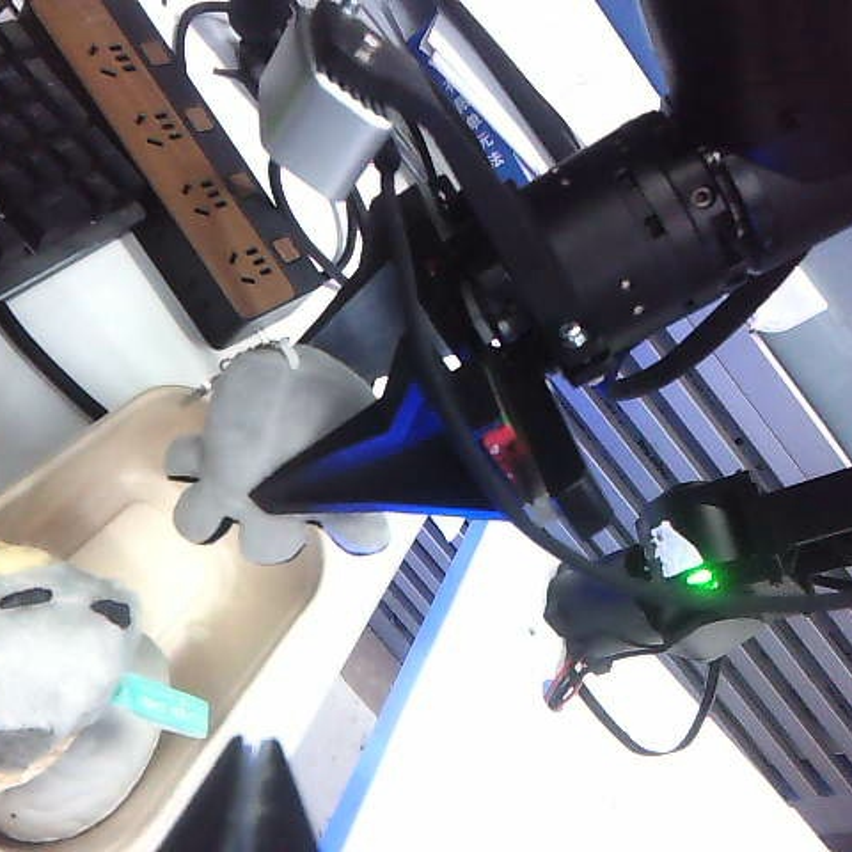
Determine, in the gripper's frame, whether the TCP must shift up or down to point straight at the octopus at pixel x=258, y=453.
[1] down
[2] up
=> 1
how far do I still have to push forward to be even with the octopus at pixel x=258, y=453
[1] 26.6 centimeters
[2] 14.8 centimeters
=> 2
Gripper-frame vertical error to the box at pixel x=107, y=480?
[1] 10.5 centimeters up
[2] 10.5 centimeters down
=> 2
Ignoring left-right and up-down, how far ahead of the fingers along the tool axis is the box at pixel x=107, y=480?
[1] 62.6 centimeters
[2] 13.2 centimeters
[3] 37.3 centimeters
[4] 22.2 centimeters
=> 4
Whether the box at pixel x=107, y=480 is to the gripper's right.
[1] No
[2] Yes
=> 1
